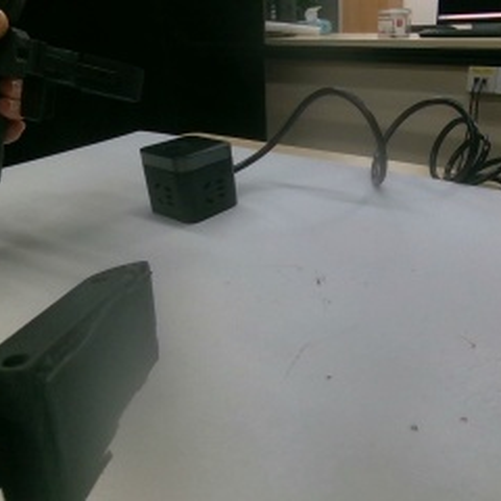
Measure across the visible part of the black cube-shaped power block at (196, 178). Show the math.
Real size ≈ 7.1 cm
Edges: (149, 187), (233, 171)
Size in pixels = √((233 − 149)² + (187 − 171)²) = 86 px
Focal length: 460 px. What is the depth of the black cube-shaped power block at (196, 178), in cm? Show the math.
Depth = focal length × real size / size in pixels = 460 × 7.1 / 86 = 38.0 cm
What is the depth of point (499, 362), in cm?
22.1
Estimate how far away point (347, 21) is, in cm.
203.6
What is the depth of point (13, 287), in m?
0.296
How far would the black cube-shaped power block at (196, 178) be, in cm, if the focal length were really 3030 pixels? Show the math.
Depth = focal length × real size / size in pixels = 3030 × 7.1 / 86 = 250.2 cm
